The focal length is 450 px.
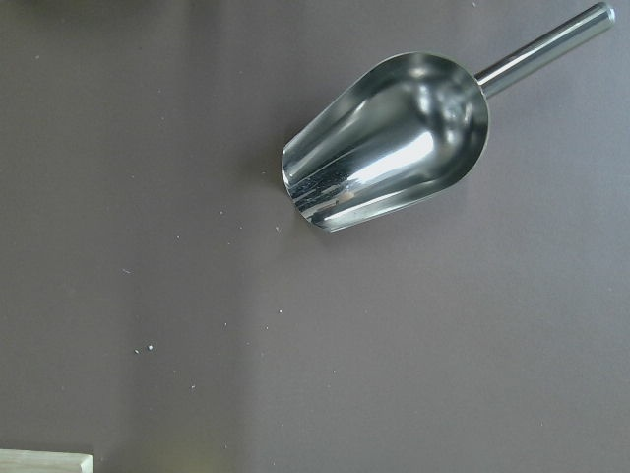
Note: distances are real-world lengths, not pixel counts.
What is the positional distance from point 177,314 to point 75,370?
8.9 cm

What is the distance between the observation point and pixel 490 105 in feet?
1.12

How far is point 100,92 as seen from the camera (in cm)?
34.0

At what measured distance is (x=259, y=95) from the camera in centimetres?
34.1

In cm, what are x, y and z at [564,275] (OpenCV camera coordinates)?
(18.8, 3.1, 34.5)

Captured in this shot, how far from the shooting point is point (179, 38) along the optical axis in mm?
340

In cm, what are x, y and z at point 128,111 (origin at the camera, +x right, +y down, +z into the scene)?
(-14.1, -9.2, 34.1)

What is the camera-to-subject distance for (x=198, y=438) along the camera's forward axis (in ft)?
1.14

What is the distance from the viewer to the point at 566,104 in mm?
343

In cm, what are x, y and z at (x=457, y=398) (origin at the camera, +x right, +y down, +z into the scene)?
(10.7, 12.5, 34.7)

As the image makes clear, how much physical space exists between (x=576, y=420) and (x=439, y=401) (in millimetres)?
107

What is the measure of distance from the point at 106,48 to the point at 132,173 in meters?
0.10

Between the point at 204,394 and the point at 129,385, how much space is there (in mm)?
57

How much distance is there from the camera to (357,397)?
1.137ft

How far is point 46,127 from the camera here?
341 millimetres

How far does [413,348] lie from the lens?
0.35m

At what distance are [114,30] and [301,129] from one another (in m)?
0.16

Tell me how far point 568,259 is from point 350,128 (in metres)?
0.19
